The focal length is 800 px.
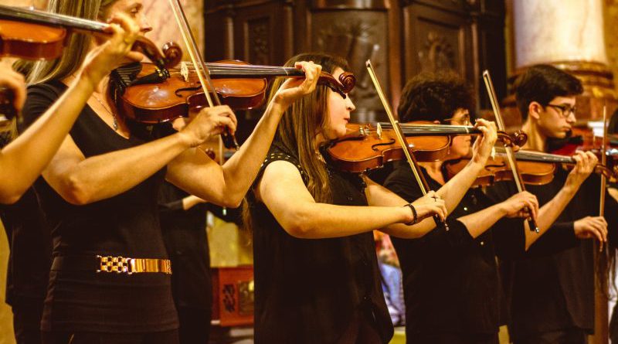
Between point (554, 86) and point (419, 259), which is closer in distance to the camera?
point (419, 259)

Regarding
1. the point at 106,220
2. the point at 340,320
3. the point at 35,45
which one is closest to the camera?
the point at 35,45

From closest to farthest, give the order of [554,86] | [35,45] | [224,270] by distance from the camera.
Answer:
[35,45] < [554,86] < [224,270]

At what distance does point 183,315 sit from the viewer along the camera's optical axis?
12.0ft

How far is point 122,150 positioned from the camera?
177 cm

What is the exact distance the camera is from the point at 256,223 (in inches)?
92.8

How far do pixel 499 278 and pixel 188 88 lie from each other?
171 centimetres

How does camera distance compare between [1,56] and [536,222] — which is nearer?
[1,56]

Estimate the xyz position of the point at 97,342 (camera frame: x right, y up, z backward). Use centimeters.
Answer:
(-45, -36, -169)

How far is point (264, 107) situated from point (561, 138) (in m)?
2.13

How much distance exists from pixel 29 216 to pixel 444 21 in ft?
14.5

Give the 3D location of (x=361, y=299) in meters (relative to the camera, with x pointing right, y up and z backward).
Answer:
(0.15, -0.37, -2.32)

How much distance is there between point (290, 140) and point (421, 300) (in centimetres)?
82

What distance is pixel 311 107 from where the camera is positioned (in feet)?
8.02

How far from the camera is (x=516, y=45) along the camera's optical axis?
6359 mm

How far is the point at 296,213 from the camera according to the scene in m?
2.14

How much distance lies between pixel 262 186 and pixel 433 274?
2.88ft

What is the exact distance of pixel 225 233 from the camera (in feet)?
19.0

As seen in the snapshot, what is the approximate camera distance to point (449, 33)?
21.2 ft

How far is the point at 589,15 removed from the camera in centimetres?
618

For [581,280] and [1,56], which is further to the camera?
[581,280]

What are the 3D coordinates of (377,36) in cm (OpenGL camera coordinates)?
(51, 100, -591)

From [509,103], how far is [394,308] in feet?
6.04
